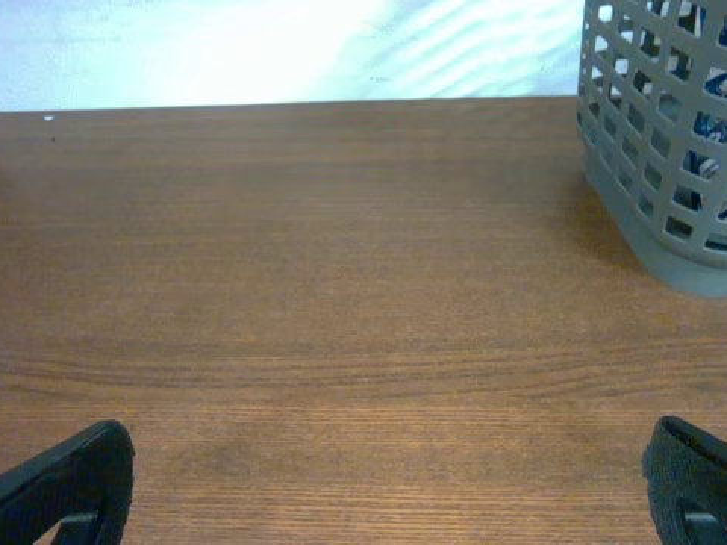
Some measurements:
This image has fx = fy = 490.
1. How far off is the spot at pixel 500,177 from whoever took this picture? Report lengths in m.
0.443m
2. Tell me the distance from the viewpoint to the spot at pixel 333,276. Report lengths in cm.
36.1cm
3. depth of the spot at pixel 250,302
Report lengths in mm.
349mm
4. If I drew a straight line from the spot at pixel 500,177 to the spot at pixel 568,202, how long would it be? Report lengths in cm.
6.7cm
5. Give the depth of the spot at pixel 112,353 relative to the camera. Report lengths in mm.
326mm
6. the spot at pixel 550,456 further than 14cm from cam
yes
